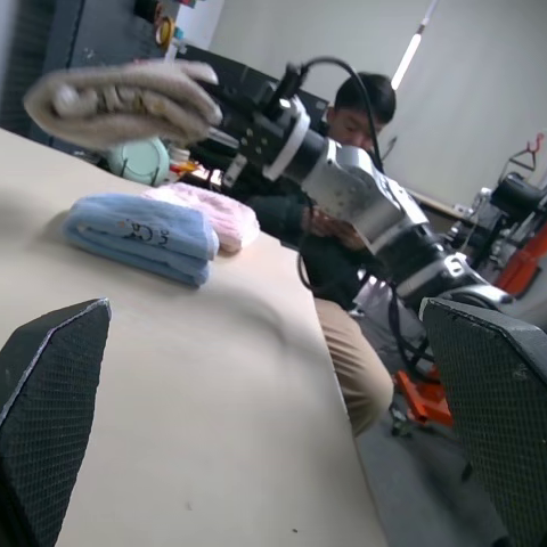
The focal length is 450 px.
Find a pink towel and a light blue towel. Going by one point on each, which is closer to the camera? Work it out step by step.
Pink towel: pixel (233, 219), depth ≈ 64.8 cm
Light blue towel: pixel (168, 239), depth ≈ 46.8 cm
Comparison: 46.8 < 64.8
Closer: light blue towel
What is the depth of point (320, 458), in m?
0.30
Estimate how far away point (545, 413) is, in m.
0.06
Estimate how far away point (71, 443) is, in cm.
7.9
